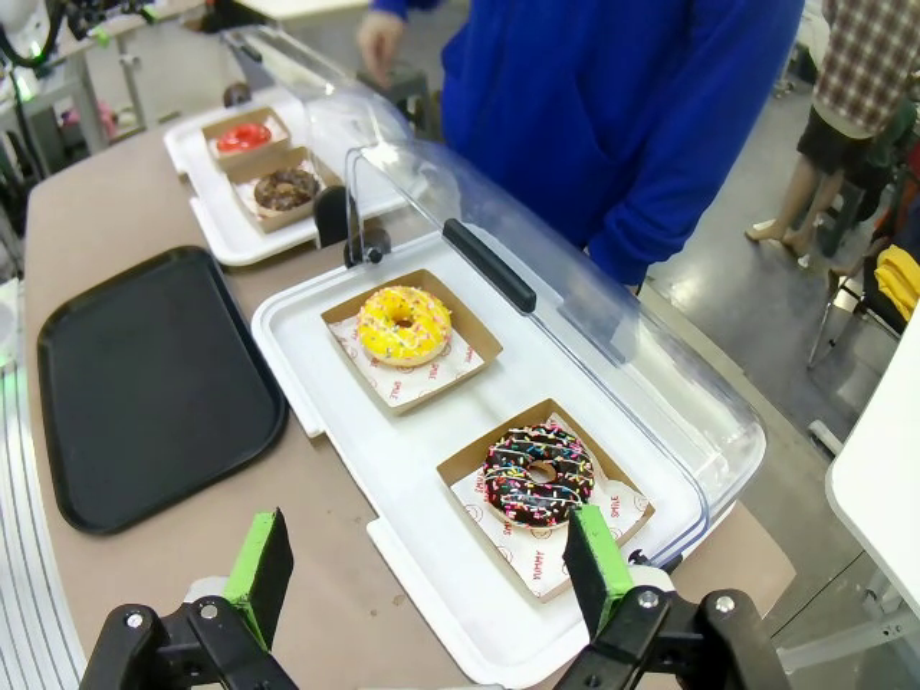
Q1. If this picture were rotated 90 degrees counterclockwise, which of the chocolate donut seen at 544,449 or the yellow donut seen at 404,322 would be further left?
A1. the yellow donut

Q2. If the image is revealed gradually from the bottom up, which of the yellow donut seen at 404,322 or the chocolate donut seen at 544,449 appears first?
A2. the chocolate donut

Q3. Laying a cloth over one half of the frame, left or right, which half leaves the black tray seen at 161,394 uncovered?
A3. right

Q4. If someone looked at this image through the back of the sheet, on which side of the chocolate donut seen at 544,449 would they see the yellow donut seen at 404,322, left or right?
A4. right

